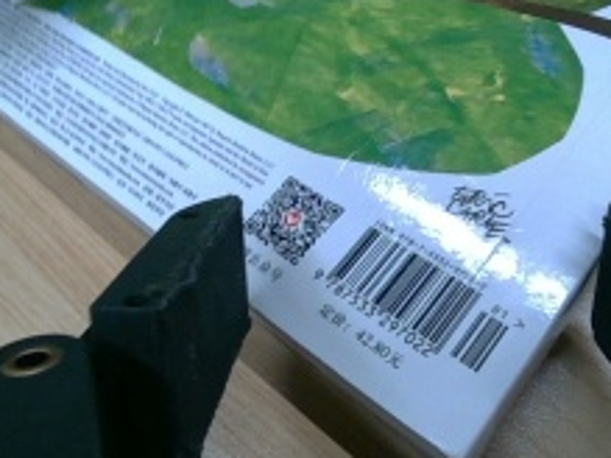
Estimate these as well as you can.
the depth at the spot at (551, 157)? Give it in metres. A rough figure will do. Answer in a sentence.
Answer:
The camera sees the spot at (551, 157) at a depth of 0.10 m.
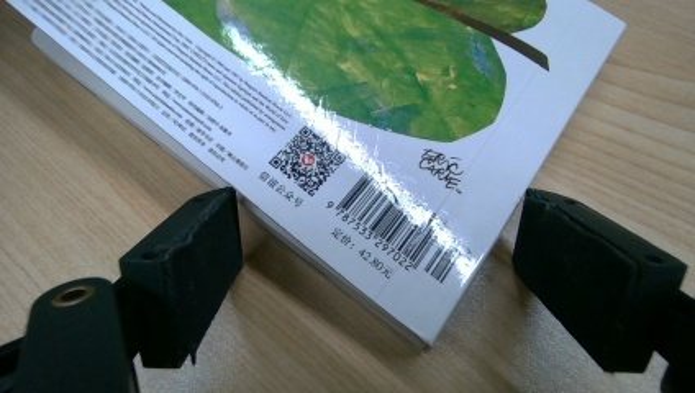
the depth at the spot at (404, 248)? Give it in metres. A rough figure will do. Answer in a sentence.
Answer:
The camera sees the spot at (404, 248) at a depth of 0.10 m.
